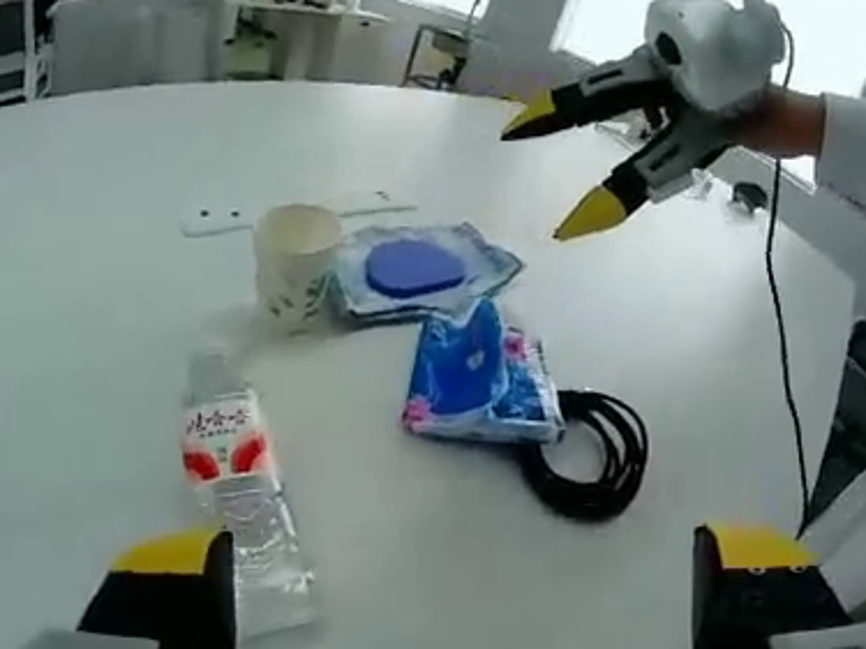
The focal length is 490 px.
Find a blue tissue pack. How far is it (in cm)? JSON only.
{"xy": [481, 384], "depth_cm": 35.4}
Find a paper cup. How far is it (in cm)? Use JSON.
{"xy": [296, 239], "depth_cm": 33.8}
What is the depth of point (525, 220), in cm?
67.5
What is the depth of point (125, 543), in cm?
19.7
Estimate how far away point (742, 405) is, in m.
0.48
